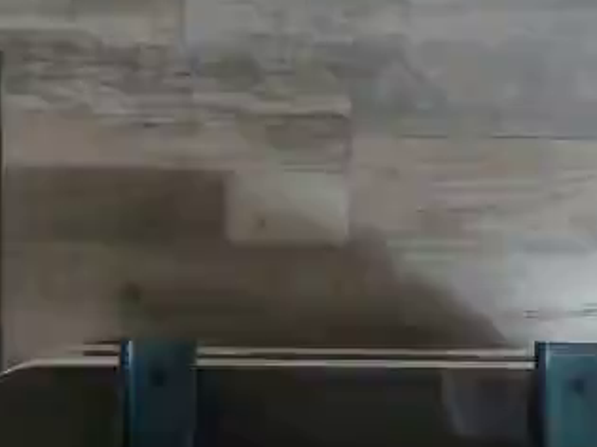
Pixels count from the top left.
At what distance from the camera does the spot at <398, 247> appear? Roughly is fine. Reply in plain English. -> The estimated depth of the spot at <398, 247> from the camera is 99 centimeters.
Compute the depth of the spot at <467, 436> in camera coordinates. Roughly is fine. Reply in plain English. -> The range from the camera to the spot at <467, 436> is 66 centimeters.
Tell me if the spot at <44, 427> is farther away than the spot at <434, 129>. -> No
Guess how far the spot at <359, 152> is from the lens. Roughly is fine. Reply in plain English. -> From the lens, the spot at <359, 152> is about 99 centimeters away.
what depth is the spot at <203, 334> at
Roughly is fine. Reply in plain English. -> The spot at <203, 334> has a depth from the camera of 100 centimeters.
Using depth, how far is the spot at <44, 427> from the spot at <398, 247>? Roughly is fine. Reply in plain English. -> A straight line from the spot at <44, 427> to the spot at <398, 247> would be 42 centimeters long.
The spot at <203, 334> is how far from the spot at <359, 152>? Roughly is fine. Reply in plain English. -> The vector from the spot at <359, 152> to the spot at <203, 334> has a length of 21 centimeters.
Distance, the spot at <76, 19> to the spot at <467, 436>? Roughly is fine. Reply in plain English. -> distance from the spot at <76, 19> to the spot at <467, 436> is roughly 53 centimeters
